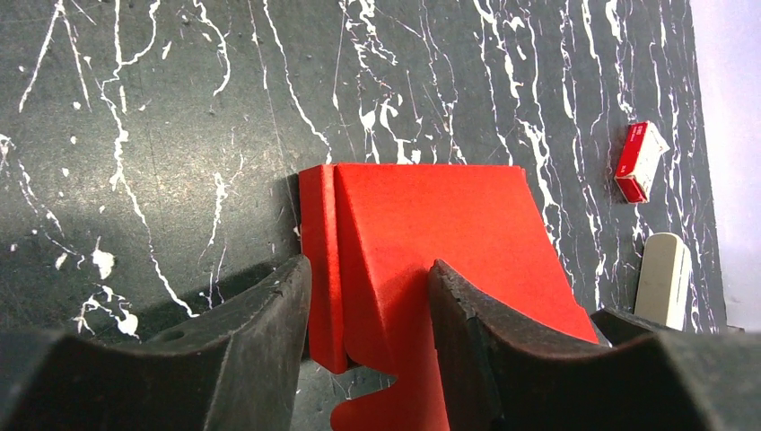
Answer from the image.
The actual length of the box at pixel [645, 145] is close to 7.8 centimeters.
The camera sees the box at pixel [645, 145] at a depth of 34.9 centimeters.
